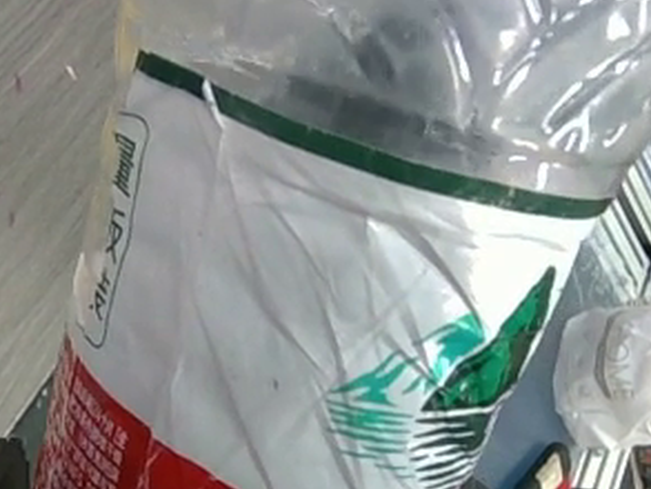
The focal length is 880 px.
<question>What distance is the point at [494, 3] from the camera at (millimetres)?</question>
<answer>81 mm.</answer>
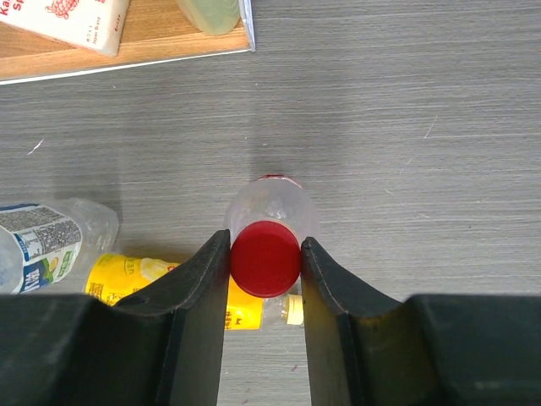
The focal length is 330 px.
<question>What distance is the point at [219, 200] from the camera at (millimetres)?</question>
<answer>367 mm.</answer>
